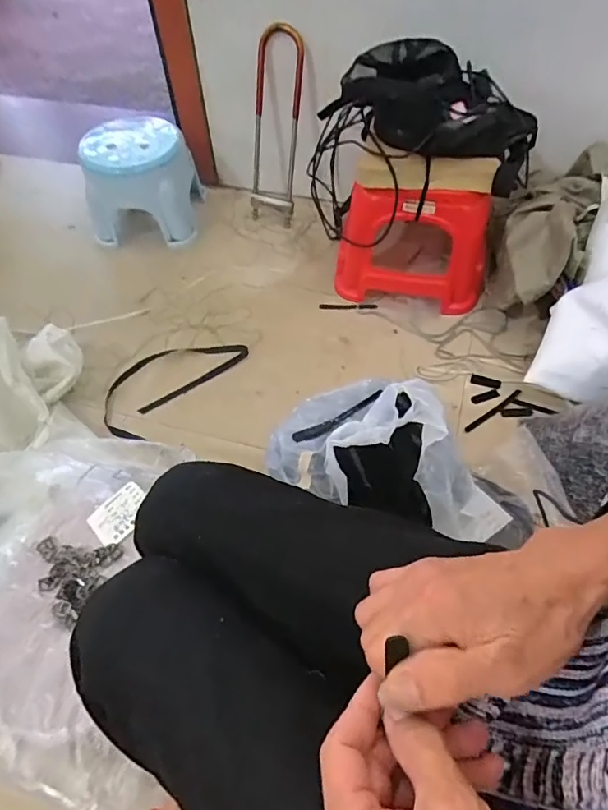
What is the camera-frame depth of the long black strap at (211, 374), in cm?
100.3
